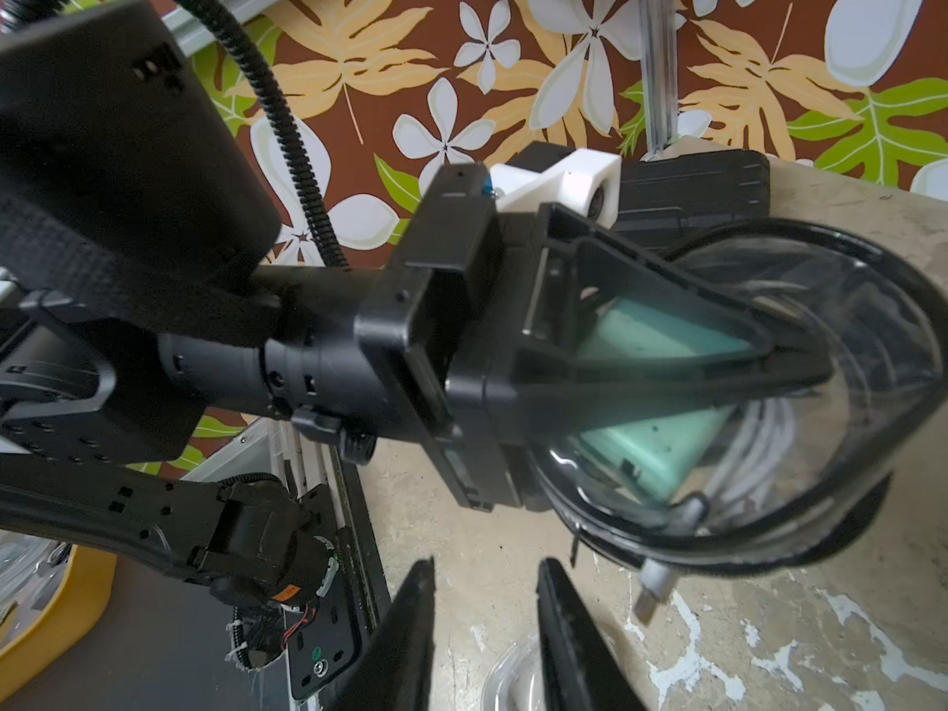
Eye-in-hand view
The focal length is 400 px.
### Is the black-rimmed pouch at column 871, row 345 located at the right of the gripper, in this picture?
Yes.

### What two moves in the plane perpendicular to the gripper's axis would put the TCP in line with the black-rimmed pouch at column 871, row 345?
Right 3.7 inches, up 1.8 inches.

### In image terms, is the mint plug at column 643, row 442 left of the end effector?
No.

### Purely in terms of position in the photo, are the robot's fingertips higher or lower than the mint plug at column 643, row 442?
Lower.

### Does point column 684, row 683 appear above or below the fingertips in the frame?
Below.

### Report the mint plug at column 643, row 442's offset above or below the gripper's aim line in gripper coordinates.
Up 1.0 inches.

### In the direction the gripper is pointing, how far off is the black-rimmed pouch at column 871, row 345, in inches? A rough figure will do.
1 inch.

